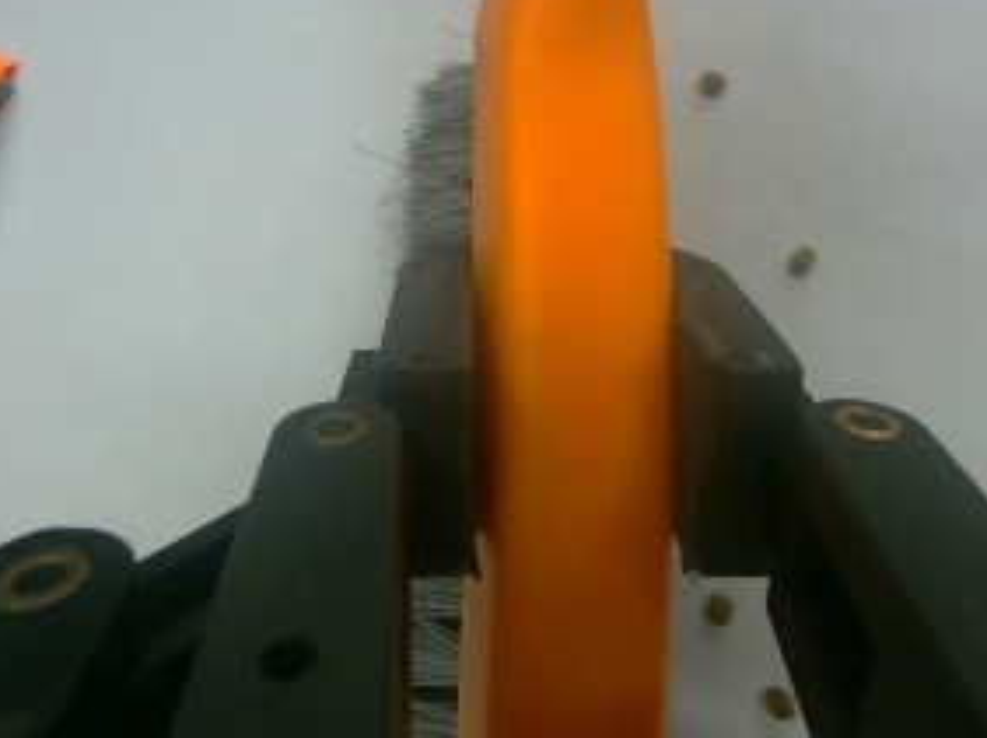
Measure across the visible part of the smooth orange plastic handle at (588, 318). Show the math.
Actual size: about 2.0 cm
Edges: (481, 316), (667, 320)
Size in the image = sqrt((667 - 481)^2 + (320 - 316)^2) = 186 px
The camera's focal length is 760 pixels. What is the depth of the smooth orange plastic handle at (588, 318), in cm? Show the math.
Depth = focal length * actual size / size in the image = 760 * 2.0 / 186 = 8.2 cm
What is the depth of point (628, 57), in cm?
8.0
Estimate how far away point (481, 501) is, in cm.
8.4
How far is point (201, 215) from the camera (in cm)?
16.8
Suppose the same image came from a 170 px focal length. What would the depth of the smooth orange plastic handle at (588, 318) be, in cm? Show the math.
Depth = focal length * actual size / size in the image = 170 * 2.0 / 186 = 1.8 cm
